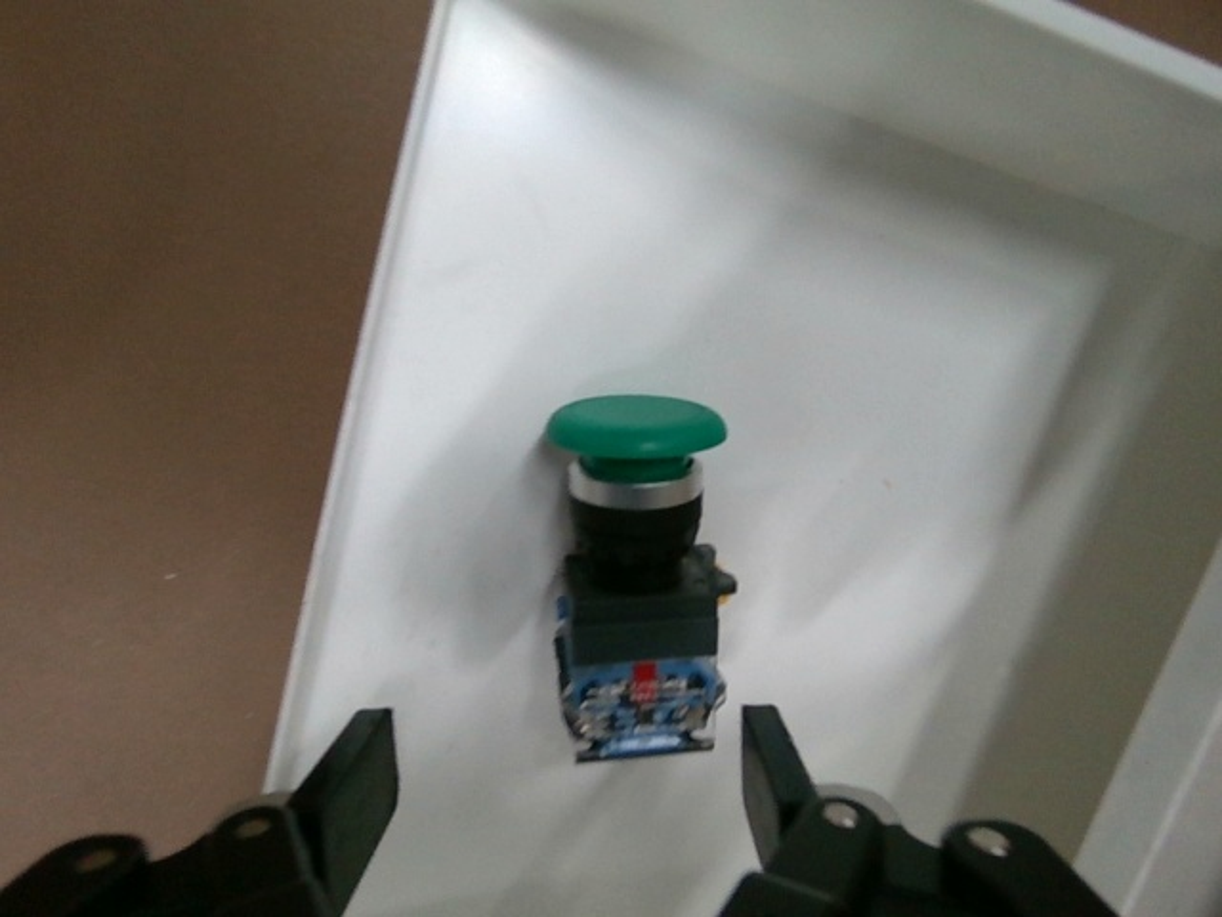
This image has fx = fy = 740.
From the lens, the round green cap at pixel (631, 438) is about 18.6 cm away.
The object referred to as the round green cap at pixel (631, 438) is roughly 4.5 cm long.
